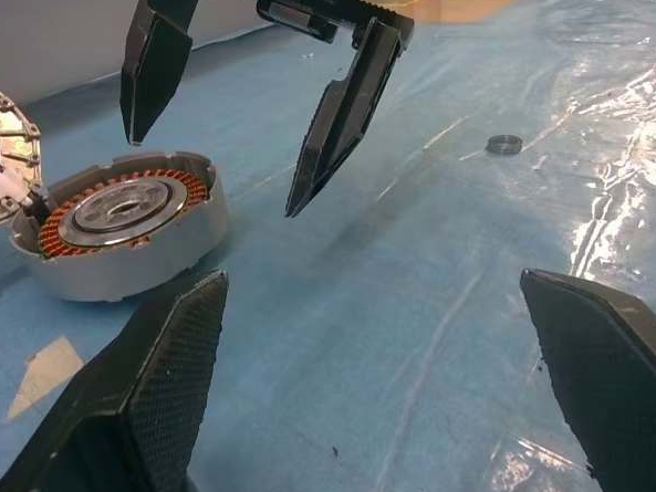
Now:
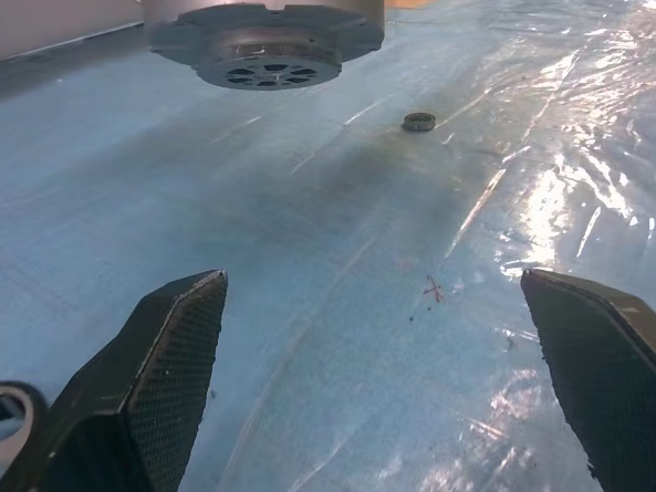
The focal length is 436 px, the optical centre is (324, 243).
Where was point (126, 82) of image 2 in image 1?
[193, 106]
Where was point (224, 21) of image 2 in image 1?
moved
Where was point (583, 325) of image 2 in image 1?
on the gripper
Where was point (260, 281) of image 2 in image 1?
[365, 320]
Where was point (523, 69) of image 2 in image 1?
[607, 84]
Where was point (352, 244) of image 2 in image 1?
[457, 281]
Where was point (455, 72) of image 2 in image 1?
[531, 90]
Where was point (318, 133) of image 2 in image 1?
[397, 157]
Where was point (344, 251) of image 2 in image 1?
[450, 288]
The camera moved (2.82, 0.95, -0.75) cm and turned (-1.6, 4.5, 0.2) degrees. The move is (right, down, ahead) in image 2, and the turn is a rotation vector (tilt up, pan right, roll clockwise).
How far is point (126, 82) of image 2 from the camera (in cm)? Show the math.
In image 1: (193, 106)
Lens distortion: small
With the camera's turn undone = (193, 106) rotated by (1.6, -4.5, -0.2) degrees = (153, 89)
Parallax in x = 153 − 126 = 27 px
Pixels from centre = 153 − 324 = -171 px
Depth = (focal length × move right − pixels from centre × move ahead) / parallax = (436 × 2.82 − (-171) × (-0.75)) / 27 = (1229.52 − 128.25) / 27 = 1101.27 / 27 = 40.8 cm
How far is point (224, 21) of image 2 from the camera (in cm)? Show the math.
In image 1: it moved, so can't triangulate
Depth ≈ 13.4 cm
